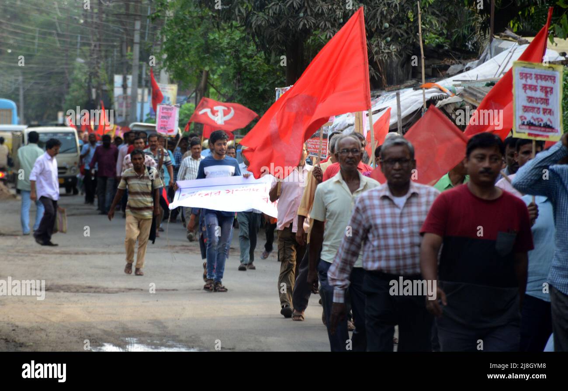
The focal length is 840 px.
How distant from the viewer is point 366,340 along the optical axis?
5504 mm

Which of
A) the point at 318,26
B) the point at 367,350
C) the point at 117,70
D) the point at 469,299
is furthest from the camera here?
the point at 117,70

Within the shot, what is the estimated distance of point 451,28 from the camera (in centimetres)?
1973

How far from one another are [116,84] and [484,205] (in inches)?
1745

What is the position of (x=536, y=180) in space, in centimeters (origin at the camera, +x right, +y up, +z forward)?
(148, 9, 490)

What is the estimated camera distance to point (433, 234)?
4.49m

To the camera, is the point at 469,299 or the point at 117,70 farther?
the point at 117,70

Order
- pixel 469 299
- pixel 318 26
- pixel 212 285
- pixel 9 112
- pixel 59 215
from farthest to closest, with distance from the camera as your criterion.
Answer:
pixel 9 112
pixel 318 26
pixel 59 215
pixel 212 285
pixel 469 299

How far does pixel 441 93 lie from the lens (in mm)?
13609

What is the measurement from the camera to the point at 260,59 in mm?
22750

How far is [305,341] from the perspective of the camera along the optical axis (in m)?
7.53

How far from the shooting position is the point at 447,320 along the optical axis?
457 cm

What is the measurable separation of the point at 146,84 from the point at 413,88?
4672 centimetres

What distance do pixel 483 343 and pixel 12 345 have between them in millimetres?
4283

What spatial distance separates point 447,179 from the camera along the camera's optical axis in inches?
286

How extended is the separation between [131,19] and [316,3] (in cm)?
2368

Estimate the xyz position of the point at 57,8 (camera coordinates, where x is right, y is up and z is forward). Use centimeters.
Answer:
(-1058, 872, 3909)

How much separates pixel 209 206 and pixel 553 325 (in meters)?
6.01

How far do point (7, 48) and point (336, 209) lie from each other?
183 feet

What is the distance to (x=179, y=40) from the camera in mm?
26453

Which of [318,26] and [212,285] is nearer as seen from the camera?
[212,285]

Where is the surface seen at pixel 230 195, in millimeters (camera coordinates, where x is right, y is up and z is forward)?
(-669, 5, 10492)

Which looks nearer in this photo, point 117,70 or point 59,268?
point 59,268
